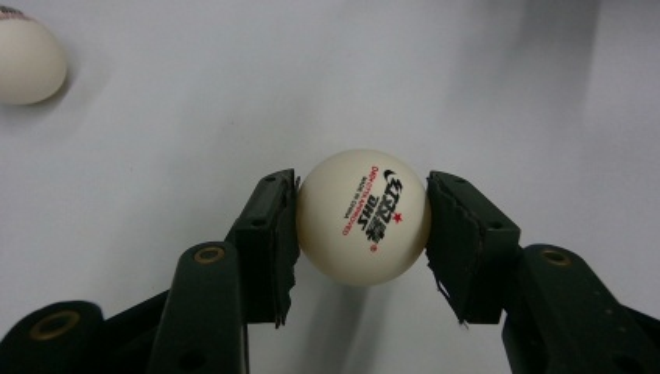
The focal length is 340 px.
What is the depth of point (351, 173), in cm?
8.1
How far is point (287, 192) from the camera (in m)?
0.09
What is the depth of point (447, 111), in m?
0.17
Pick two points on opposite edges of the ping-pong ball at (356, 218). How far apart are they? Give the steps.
True size ≈ 3.4 cm
Opposite edges: (296, 218), (430, 218)
Size in pixels = 430 - 296 = 134 px
